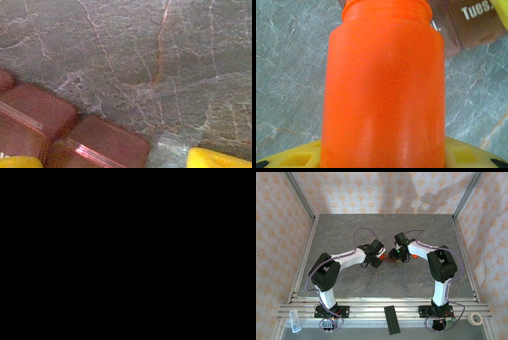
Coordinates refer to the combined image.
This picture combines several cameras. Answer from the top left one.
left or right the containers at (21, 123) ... left
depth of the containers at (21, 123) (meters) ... 0.086
